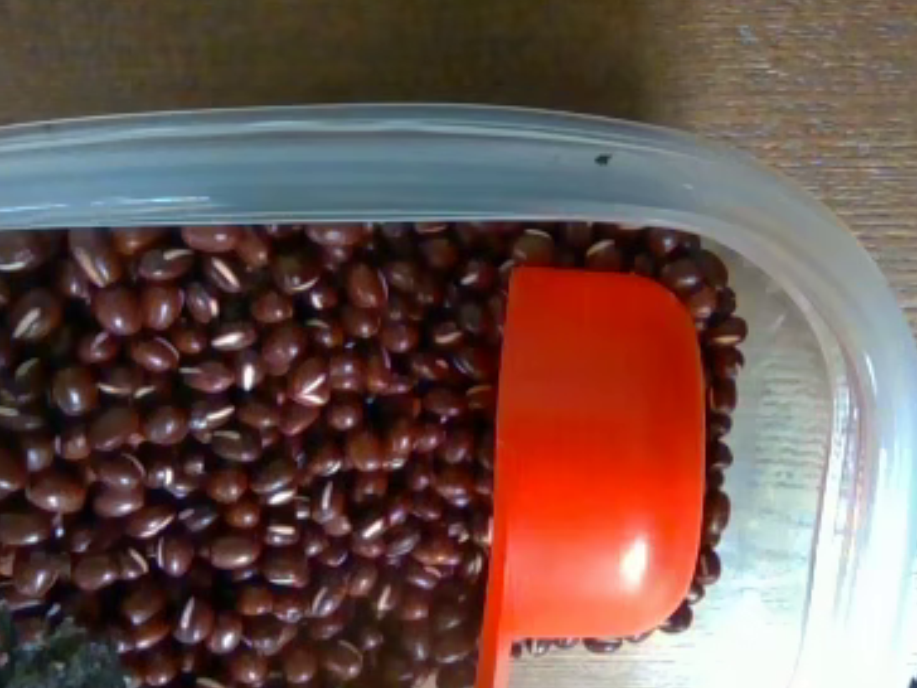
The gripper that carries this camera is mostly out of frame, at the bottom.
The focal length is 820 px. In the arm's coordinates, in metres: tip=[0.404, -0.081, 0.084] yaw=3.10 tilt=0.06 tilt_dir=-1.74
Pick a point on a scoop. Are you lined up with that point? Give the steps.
Scoop: pixel (598, 404)
Where the gripper would land: (525, 589)
Error right in the image ≈ 0.010 m
Error up in the image ≈ 0.023 m
Image right, in the arm's axes = (cos(yaw), sin(yaw)) = (cos(3.10), sin(3.10)) = (-0.999, 0.042)
Image up, in the arm's axes = (-sin(yaw), cos(yaw)) = (-0.042, -0.999)
Move = error right · image right + error up · image up = 0.010 · (-0.999, 0.042) + 0.023 · (-0.042, -0.999) = (-0.011, -0.023) m
Goal = tip + move = (0.404, -0.081) + (-0.011, -0.023) = (0.393, -0.104) m
Length of the move = √((-0.011)² + (-0.023)²) = 0.025 m
Lined up (within 0.02 m)? 0.025 ≥ 0.02, so no
